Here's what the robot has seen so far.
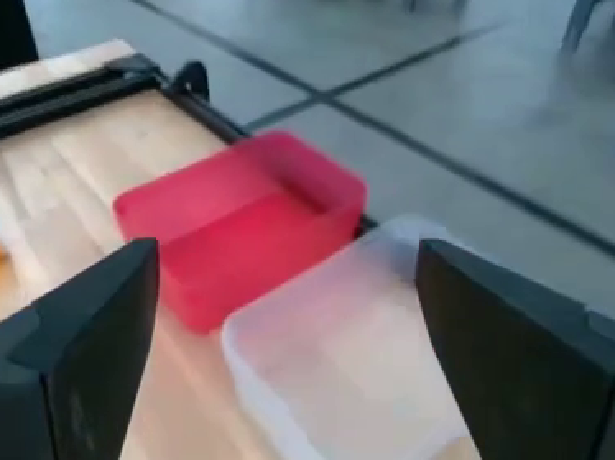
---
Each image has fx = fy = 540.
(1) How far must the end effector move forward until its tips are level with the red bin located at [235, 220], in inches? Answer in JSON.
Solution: {"answer_in": 14.6}
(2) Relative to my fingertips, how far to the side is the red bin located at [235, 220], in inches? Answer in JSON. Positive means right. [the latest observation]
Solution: {"right_in": -0.4}
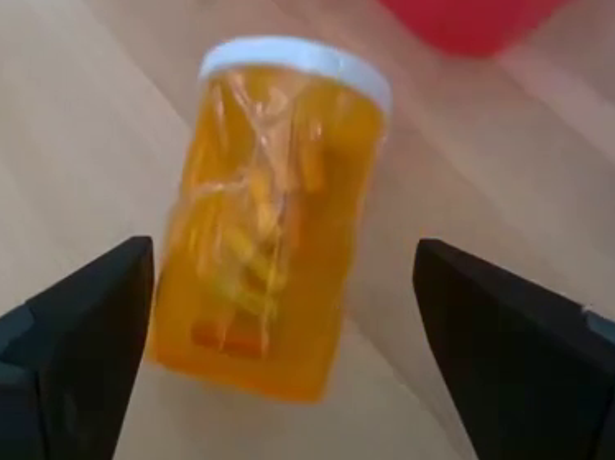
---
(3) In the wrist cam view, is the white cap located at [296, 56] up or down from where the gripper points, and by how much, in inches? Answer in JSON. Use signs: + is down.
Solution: {"down_in": -1.6}
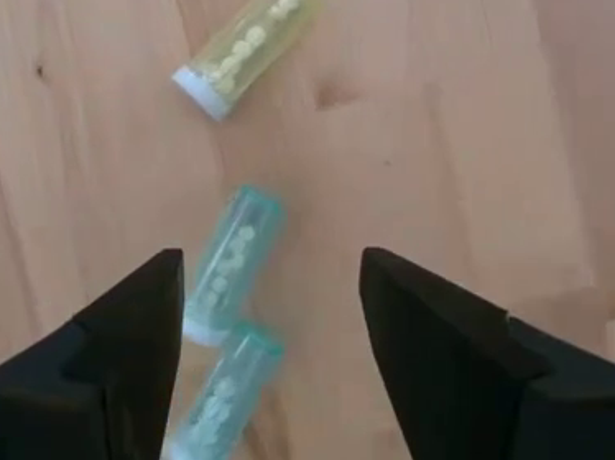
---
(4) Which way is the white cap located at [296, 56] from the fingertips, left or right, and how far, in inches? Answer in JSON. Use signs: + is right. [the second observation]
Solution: {"right_in": 0.1}
